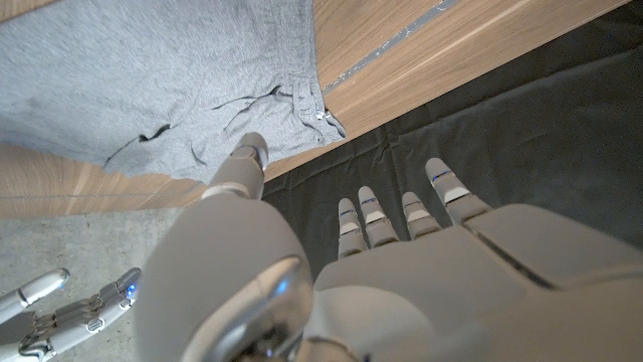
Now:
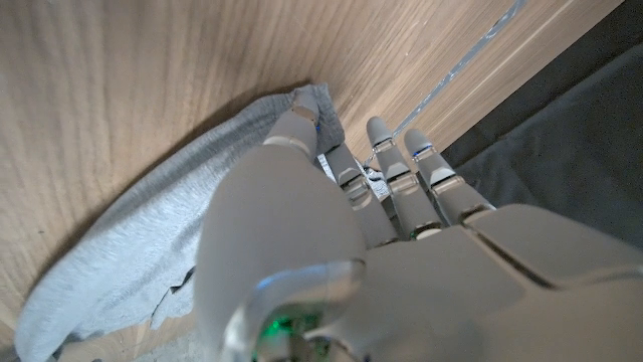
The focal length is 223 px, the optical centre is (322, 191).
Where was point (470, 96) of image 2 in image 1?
[423, 66]
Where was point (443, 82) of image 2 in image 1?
[400, 36]
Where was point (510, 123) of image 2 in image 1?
[450, 110]
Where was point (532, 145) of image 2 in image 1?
[458, 132]
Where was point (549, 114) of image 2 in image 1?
[476, 111]
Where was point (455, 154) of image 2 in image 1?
[405, 123]
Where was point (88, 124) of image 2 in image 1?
out of view
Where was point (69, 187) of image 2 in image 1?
out of view
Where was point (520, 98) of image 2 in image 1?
[464, 91]
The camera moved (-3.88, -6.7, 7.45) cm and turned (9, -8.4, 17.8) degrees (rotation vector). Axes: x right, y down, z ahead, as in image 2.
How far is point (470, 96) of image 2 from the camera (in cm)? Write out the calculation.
Match in image 1: (423, 66)
Lens distortion: small, but non-square pixels can throw off triangulation
Depth ≈ 31.1 cm
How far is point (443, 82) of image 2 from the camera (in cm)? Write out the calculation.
Match in image 1: (400, 36)
Lens distortion: small, but non-square pixels can throw off triangulation
Depth ≈ 24.3 cm
